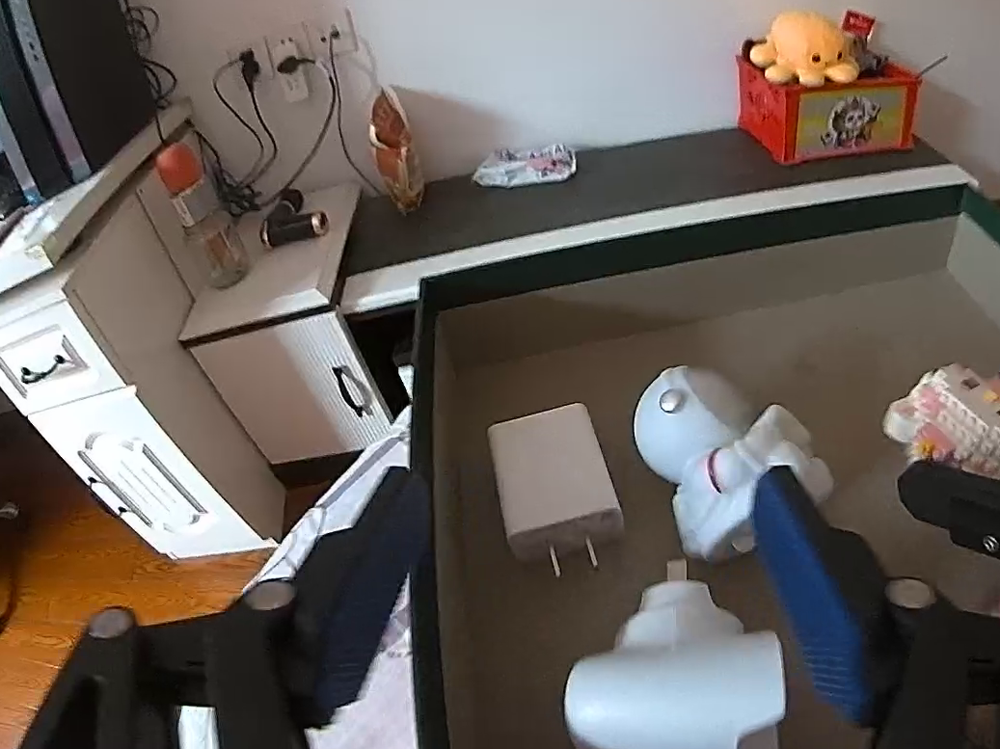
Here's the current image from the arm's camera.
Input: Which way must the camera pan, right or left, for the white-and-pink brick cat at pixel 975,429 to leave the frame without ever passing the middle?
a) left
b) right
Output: a
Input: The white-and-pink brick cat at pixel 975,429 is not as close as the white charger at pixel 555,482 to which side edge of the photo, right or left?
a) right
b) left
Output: b
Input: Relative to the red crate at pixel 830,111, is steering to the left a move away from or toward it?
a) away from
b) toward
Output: a
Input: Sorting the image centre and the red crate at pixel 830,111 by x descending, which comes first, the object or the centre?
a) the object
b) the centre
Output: a
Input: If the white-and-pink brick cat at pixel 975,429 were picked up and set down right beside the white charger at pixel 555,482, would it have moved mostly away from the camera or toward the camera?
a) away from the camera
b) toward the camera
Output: a
